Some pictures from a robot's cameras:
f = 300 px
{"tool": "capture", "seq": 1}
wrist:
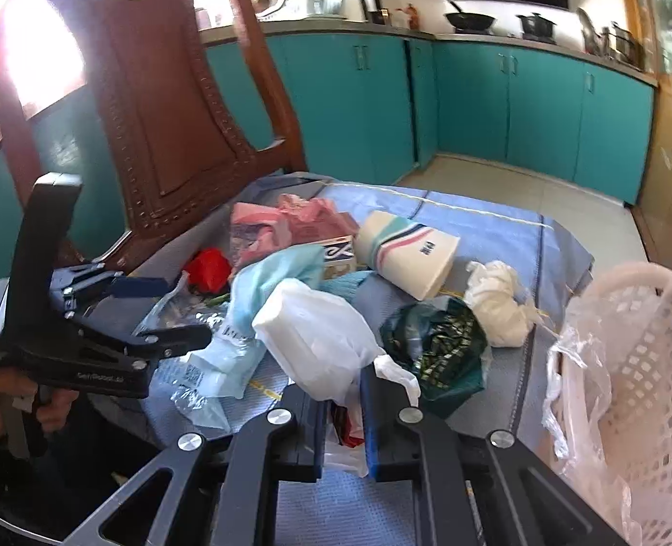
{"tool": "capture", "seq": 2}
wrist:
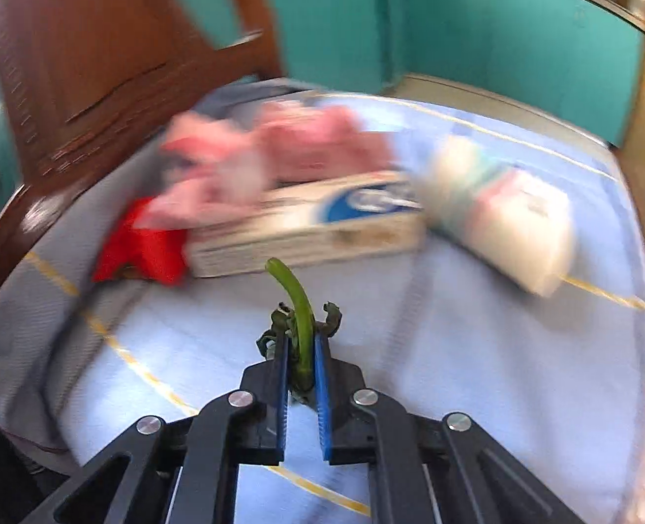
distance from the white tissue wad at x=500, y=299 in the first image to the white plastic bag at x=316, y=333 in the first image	14.4 cm
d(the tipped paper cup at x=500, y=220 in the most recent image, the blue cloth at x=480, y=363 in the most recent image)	7.0 cm
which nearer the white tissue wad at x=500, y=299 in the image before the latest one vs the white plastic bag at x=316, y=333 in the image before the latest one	the white plastic bag
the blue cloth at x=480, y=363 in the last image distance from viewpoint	12.4 cm
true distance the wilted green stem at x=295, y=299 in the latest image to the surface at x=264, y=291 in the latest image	6.0 cm
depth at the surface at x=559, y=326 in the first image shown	19.2 cm
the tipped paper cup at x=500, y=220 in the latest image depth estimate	13.1 cm
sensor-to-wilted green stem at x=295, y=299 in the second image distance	11.3 cm
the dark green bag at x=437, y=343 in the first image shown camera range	16.0 cm
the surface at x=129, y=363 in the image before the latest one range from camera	11.9 cm
